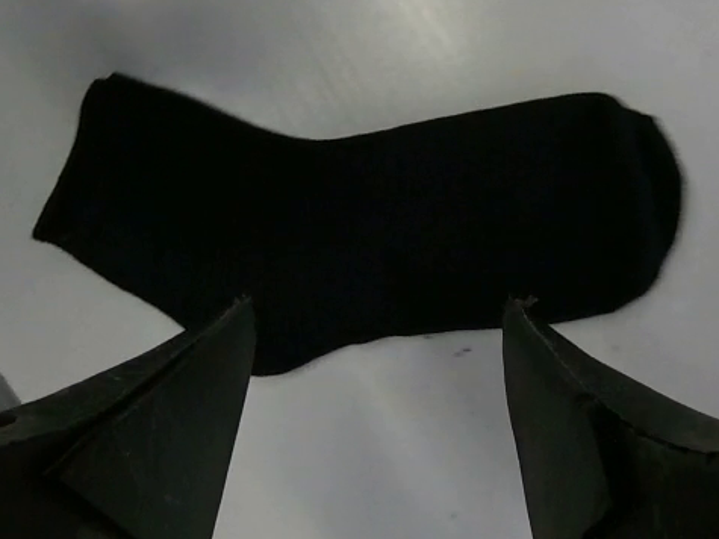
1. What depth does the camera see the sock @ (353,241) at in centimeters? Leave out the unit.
24.2
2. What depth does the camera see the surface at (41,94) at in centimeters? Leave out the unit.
24.7
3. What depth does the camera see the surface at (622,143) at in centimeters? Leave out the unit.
22.1
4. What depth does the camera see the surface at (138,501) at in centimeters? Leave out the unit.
8.9
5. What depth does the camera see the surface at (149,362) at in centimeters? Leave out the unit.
10.8
